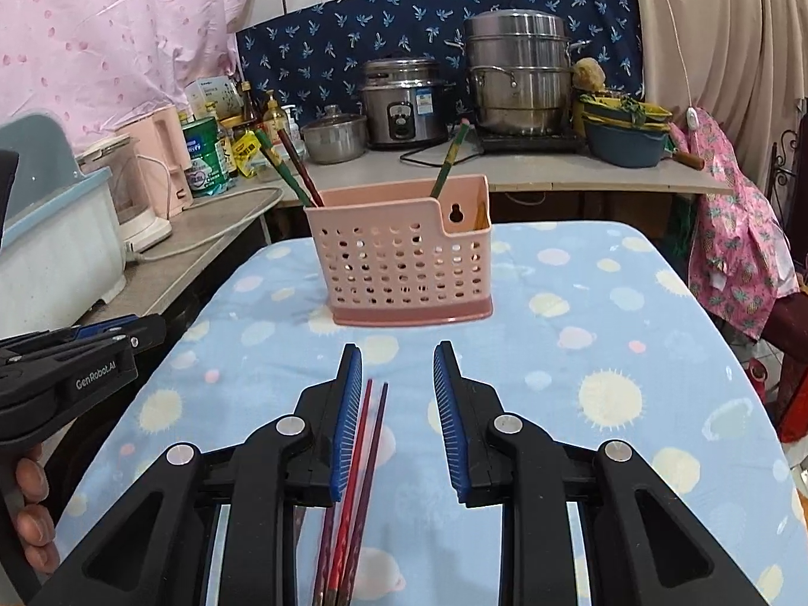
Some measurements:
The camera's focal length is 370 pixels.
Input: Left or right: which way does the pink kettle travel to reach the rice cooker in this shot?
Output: right
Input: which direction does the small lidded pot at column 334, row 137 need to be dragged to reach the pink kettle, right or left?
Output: left
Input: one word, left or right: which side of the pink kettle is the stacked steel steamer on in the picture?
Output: right
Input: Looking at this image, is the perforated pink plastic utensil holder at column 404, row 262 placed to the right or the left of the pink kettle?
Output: right
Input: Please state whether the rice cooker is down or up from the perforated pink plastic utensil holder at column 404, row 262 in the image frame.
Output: up
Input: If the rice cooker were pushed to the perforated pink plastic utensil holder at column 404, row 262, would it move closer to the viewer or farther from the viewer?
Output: closer
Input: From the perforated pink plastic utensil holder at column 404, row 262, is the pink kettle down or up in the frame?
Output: up
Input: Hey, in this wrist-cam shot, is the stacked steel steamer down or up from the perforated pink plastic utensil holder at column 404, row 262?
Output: up
